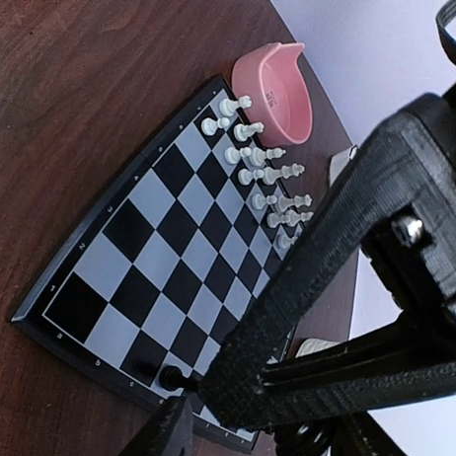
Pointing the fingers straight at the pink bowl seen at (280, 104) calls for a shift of 0.030 m to the right and 0.076 m up.
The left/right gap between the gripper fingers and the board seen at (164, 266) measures 0.068 m to the left.
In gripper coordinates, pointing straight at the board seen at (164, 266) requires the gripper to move down.
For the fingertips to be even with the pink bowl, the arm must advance 0.389 m.
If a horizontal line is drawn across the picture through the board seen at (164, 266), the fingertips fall below it.
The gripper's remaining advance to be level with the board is 0.144 m.
